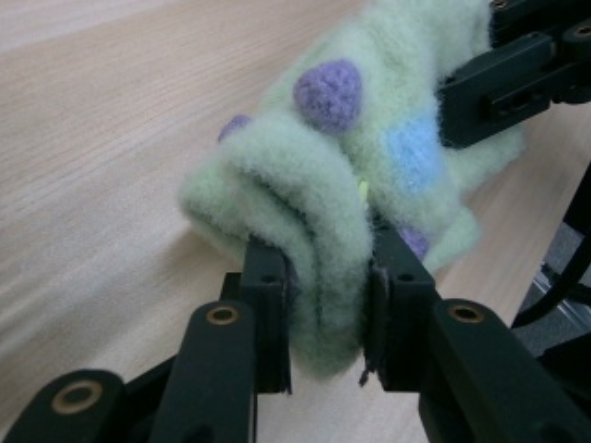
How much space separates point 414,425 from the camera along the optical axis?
0.423 ft

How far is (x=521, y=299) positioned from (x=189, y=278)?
0.14 metres

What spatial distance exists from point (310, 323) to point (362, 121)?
0.05m

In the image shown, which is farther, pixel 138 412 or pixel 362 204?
pixel 362 204

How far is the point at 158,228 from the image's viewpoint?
12.2 cm

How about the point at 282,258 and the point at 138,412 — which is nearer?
the point at 138,412

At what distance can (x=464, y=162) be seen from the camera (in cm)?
12.9

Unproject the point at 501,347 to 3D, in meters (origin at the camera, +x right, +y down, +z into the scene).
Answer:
(0.031, 0.019, 0.060)

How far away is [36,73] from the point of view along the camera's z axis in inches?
4.97

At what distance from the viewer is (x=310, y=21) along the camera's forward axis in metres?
0.20

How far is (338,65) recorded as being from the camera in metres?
0.09

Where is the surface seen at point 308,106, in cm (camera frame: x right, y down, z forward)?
(0.3, -2.4, 8.5)

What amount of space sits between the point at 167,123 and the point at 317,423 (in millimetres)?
108

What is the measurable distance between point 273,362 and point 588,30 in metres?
0.13

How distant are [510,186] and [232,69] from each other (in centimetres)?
14.6

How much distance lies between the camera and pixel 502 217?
19.0cm

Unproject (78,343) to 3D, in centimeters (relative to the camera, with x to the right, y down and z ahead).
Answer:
(-5.5, 3.1, 10.1)

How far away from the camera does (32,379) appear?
9.4 centimetres

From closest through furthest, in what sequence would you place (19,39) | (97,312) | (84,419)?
(84,419)
(97,312)
(19,39)

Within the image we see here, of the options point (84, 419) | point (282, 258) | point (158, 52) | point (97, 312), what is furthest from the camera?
point (158, 52)

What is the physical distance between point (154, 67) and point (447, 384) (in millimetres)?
138

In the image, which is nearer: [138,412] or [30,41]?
[138,412]

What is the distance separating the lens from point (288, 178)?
0.08 meters
